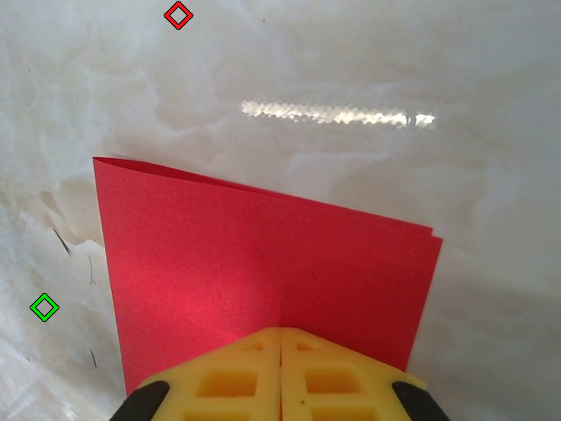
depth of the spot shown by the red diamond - 0.077 meters
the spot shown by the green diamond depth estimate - 0.159 meters
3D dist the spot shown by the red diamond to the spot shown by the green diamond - 0.149 meters
